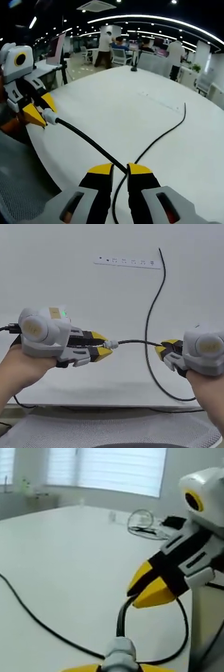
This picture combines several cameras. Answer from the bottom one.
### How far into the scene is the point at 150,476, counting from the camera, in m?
2.287 m from the camera.

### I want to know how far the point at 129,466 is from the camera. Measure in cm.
233.9 cm or so.

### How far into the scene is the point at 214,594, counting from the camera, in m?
The camera is 2.187 m from the point at 214,594.

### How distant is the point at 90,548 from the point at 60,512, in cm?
Best guess: 92.5 cm.

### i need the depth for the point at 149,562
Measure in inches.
I'd estimate 10.1 in.

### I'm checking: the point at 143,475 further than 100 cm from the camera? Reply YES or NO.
YES

